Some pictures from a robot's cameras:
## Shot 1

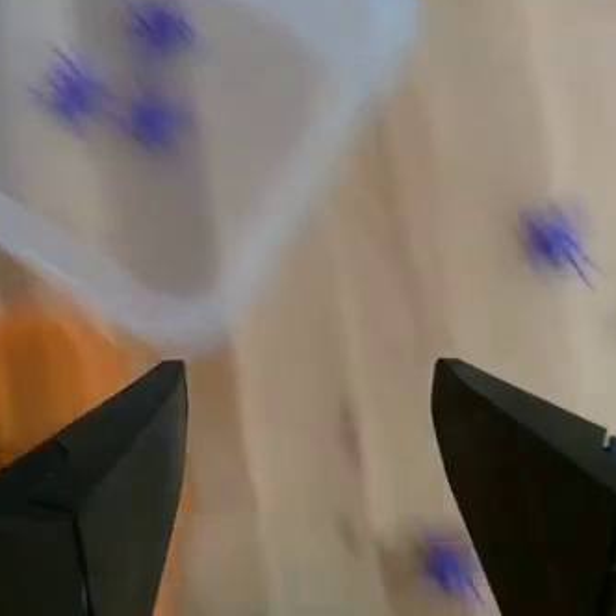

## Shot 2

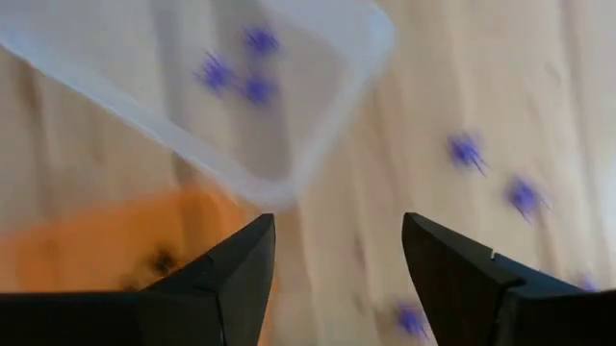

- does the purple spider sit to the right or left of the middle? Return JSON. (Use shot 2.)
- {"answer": "right"}
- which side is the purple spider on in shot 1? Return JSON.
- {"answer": "right"}
